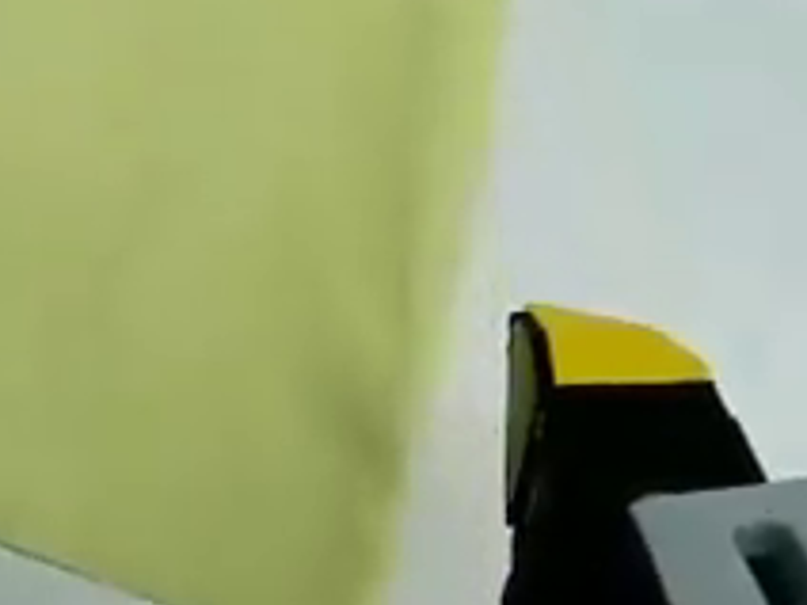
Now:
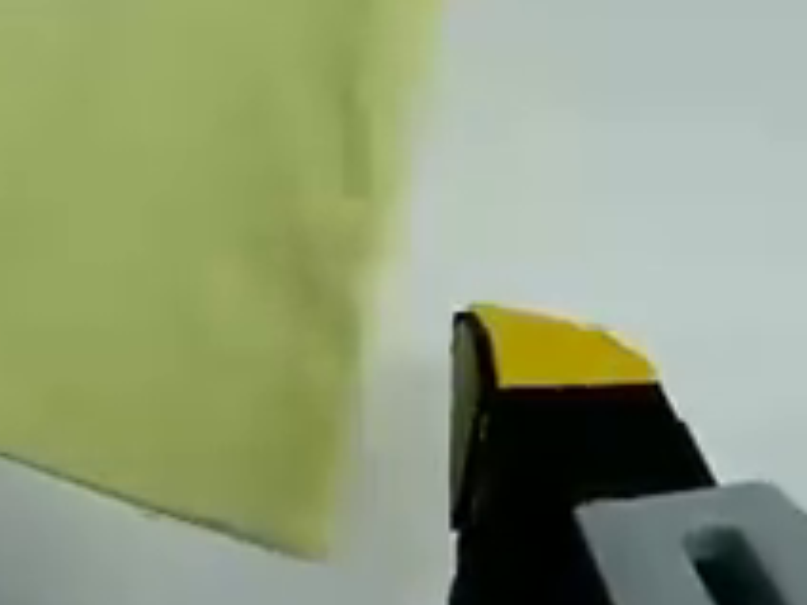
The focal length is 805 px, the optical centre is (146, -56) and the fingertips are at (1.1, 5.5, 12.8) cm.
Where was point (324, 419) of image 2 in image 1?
[364, 539]
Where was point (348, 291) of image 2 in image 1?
[390, 418]
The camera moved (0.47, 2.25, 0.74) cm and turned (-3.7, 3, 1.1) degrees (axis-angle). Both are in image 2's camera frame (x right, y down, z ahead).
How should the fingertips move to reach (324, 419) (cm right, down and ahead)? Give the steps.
In image 1: (364, 539)
Lens distortion: too large to triangulate
Depth ≈ 12.2 cm
Right of the camera ≈ 3.1 cm
Down from the camera ≈ 8.4 cm
From the fingertips = (right, down, depth) - fingertips = (3.1, 8.4, 12.2) - (1.1, 5.5, 12.8) = (2.0, 2.9, -0.6) cm
Would closing now pinch that exact spot? no
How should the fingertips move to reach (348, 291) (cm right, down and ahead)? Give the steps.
In image 1: (390, 418)
Lens distortion: too large to triangulate
Depth ≈ 13.5 cm
Right of the camera ≈ 3.7 cm
Down from the camera ≈ 6.4 cm
From the fingertips = (right, down, depth) - fingertips = (3.7, 6.4, 13.5) - (1.1, 5.5, 12.8) = (2.6, 0.9, 0.7) cm
Would closing now pinch that exact spot? maybe
